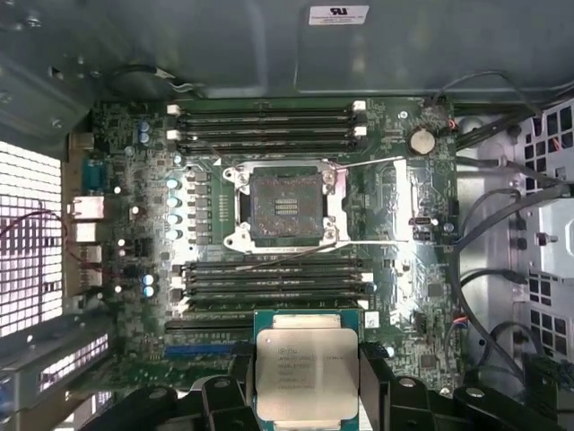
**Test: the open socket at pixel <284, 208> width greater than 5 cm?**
Yes.

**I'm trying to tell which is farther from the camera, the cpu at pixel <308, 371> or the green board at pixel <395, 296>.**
The green board.

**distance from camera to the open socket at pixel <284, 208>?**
Approx. 0.291 m.

